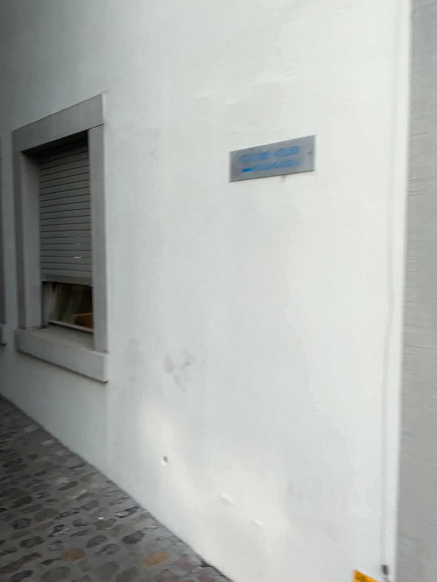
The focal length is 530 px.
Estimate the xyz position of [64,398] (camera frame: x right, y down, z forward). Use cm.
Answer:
(-91, 64, 315)

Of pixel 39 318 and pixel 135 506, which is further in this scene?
pixel 39 318

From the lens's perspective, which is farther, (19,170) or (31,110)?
(19,170)

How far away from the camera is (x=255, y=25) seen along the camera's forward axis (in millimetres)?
1827

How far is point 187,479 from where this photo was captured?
2281mm

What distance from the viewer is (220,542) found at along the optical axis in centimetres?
213

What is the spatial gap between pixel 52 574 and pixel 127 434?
71 centimetres

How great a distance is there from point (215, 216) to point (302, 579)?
132 cm

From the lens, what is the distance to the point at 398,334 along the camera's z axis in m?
1.48

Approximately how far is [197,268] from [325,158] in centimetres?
73

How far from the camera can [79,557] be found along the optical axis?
2.19 metres

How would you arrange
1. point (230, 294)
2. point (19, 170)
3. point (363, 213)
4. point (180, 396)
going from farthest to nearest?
point (19, 170), point (180, 396), point (230, 294), point (363, 213)

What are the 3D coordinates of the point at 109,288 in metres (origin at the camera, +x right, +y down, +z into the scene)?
(-0.54, -0.01, 2.65)

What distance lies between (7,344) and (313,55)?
304 cm

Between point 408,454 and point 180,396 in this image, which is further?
point 180,396

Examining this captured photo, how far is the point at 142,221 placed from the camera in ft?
7.98

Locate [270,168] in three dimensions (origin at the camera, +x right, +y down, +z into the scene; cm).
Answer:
(18, -42, 181)

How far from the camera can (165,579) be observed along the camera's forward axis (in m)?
2.09

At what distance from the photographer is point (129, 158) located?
248 centimetres

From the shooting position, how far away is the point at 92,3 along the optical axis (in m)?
2.67

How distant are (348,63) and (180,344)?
126 cm

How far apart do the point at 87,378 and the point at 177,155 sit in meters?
1.36

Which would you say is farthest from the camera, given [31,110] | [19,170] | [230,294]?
[19,170]
